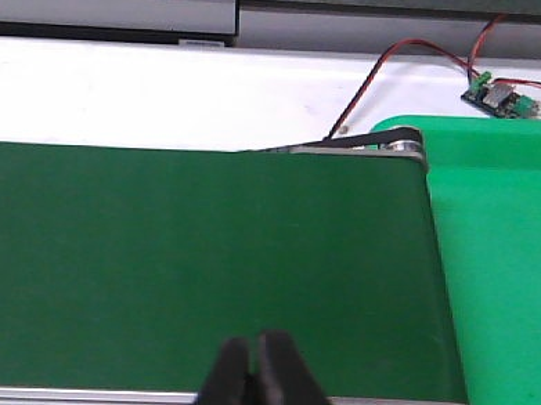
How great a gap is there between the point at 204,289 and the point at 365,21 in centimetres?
31.0

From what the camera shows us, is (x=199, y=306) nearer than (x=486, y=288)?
Yes

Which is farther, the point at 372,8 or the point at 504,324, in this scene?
the point at 372,8

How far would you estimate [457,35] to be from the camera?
22.02 inches

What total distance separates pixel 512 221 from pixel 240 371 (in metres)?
0.397

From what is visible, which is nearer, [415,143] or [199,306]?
[199,306]

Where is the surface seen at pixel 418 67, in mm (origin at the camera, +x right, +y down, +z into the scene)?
(120, -110, 558)

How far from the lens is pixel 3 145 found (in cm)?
38.3

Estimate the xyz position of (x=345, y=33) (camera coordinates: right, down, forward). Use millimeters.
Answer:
(61, -138, 562)

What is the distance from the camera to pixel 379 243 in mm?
356

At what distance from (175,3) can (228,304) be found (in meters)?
0.304

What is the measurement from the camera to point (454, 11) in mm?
543

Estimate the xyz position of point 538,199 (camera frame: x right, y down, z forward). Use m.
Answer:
(0.182, -0.002, 0.472)

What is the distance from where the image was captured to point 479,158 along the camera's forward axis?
481 mm

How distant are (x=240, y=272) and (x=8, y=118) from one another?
0.251 meters

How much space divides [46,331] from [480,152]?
0.313 m

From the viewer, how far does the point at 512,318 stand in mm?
408

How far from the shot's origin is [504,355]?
39.2 centimetres

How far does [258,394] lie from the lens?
0.091m

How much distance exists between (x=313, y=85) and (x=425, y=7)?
0.100 m

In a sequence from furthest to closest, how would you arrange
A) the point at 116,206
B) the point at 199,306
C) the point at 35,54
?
the point at 35,54, the point at 116,206, the point at 199,306

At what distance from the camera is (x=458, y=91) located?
0.541 meters

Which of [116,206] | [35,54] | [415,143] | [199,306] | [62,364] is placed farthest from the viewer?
[35,54]
